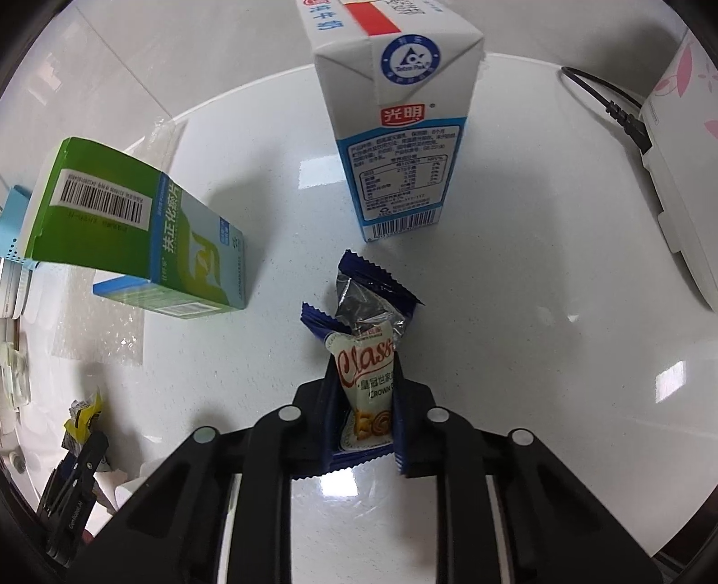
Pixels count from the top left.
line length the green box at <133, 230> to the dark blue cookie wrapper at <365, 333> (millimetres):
90
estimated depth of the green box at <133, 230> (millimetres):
70
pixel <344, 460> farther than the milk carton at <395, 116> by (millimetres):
25
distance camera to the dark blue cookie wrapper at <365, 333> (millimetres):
95
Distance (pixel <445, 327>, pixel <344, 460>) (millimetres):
77
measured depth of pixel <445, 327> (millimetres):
130
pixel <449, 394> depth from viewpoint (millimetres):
123
